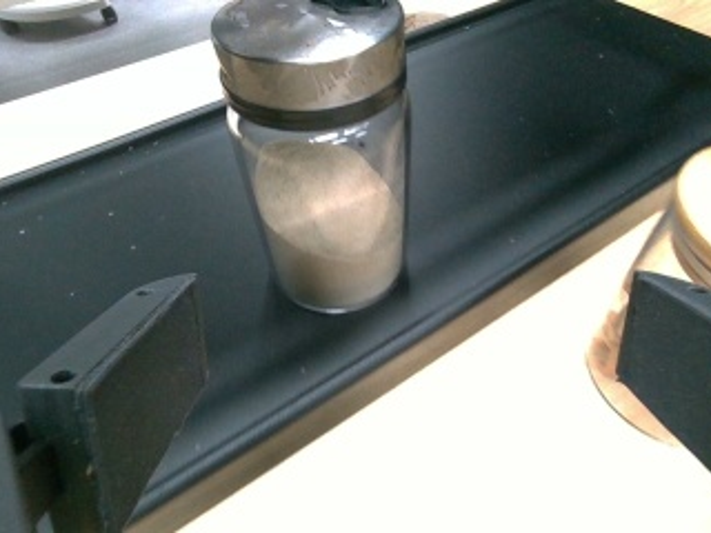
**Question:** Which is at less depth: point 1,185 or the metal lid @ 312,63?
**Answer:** metal lid @ 312,63

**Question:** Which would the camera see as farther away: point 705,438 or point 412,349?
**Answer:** point 412,349

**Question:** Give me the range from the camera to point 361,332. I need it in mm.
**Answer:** 193

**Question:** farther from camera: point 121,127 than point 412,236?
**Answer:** yes

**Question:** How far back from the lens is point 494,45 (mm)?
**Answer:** 346

